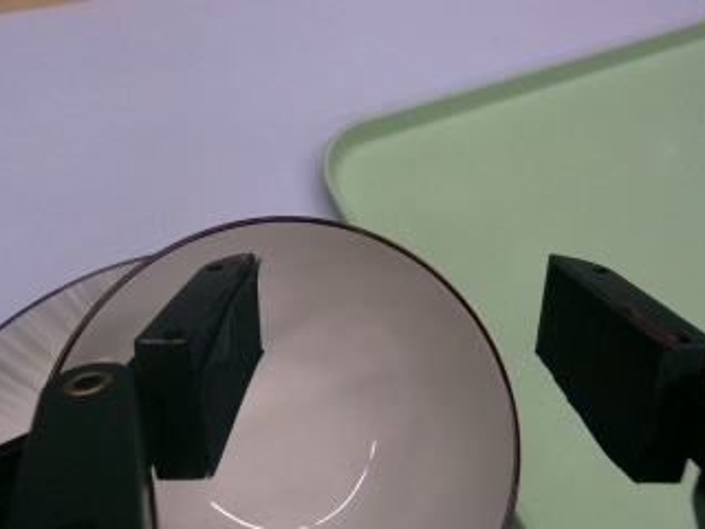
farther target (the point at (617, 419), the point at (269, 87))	the point at (269, 87)
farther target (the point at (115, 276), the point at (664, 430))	the point at (115, 276)
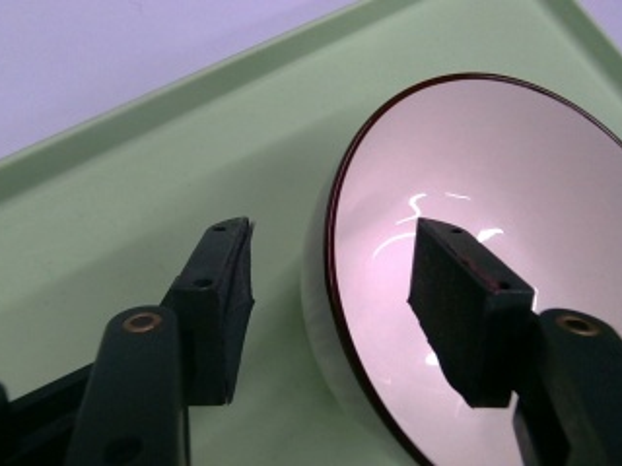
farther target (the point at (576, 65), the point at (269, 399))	the point at (576, 65)
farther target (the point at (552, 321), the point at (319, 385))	the point at (319, 385)
